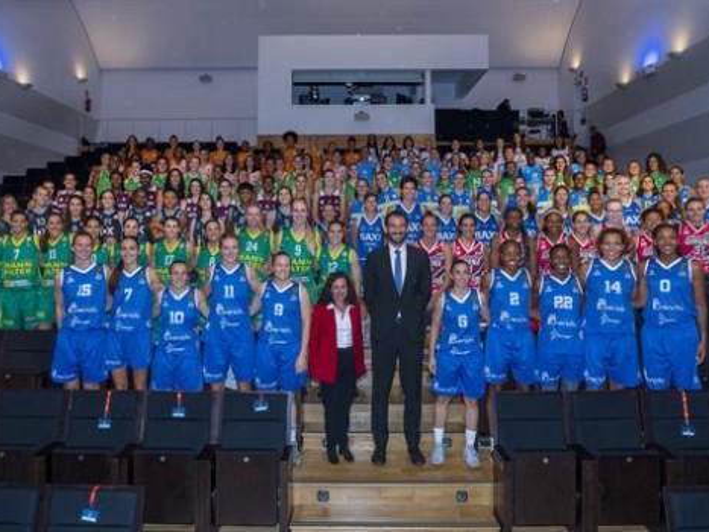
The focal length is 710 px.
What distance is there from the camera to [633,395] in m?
5.20

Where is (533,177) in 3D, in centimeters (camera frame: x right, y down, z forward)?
(249, -124, 992)

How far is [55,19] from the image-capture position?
16221 mm

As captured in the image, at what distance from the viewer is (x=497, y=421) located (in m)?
5.10

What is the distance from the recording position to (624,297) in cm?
563

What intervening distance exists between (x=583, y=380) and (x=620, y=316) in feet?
2.05

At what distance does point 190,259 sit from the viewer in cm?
663

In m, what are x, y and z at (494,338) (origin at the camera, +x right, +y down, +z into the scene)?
(1.10, 0.57, 5.62)

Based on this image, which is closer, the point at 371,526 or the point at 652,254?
the point at 371,526

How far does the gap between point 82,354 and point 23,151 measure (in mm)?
10728

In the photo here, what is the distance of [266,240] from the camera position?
6.72 metres

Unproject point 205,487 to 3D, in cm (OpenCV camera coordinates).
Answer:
(-97, 143, 458)

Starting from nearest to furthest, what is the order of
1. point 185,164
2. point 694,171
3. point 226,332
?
point 226,332 < point 185,164 < point 694,171

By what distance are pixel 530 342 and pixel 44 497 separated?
360 centimetres

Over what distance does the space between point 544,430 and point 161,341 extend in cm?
300

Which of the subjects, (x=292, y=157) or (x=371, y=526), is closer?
(x=371, y=526)

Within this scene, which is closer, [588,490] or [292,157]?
[588,490]

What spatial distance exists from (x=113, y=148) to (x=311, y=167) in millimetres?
8002

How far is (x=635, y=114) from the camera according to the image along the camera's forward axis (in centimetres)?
1539

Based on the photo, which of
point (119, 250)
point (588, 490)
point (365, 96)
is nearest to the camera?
point (588, 490)

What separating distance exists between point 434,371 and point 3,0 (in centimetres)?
1293

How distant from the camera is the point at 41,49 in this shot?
51.3 feet

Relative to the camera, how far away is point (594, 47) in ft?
56.2
